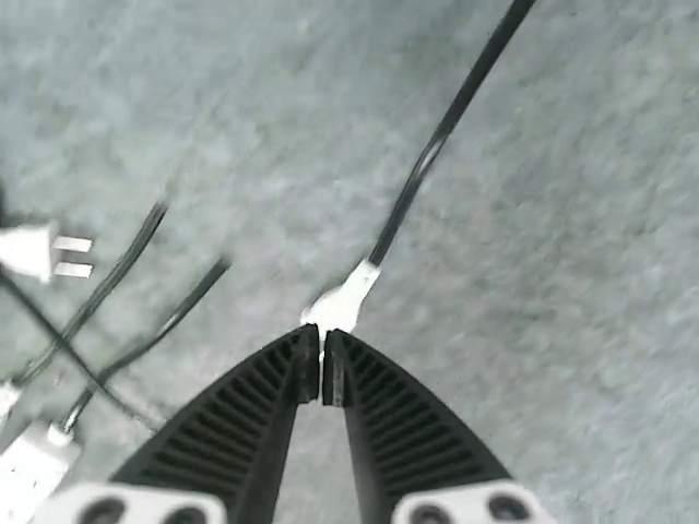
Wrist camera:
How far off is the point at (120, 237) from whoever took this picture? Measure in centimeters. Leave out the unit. 22.4
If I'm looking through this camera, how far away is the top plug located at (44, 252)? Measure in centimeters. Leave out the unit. 22.8
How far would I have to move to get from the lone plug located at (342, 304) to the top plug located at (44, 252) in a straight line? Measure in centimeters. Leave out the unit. 13.8
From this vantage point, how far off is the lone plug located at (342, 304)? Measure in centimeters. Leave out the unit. 22.9
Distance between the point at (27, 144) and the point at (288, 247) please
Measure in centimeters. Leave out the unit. 11.8
